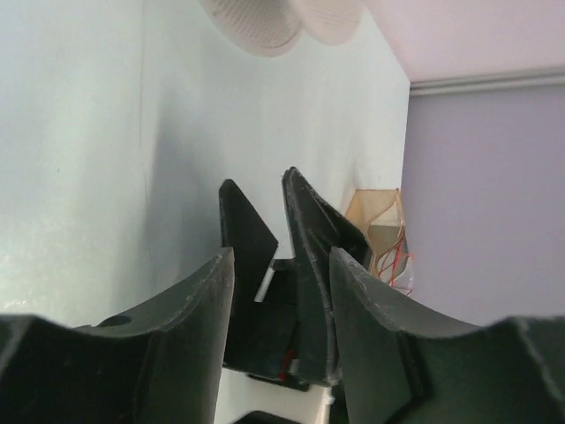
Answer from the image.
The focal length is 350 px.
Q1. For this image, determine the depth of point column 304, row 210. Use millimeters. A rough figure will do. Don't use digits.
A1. Two hundred three millimetres

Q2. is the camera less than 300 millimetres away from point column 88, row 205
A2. Yes

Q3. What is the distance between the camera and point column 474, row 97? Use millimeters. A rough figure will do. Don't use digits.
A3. Seven hundred seventy-four millimetres

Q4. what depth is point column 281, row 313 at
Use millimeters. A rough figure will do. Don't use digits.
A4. Two hundred thirty-nine millimetres

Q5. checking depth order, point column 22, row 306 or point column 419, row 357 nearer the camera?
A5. Point column 419, row 357

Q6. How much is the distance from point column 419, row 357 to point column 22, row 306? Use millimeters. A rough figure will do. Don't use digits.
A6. One hundred seventy-nine millimetres

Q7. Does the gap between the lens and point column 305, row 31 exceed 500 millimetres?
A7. No

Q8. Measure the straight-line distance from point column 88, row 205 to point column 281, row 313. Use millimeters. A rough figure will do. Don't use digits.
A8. One hundred thirty-eight millimetres

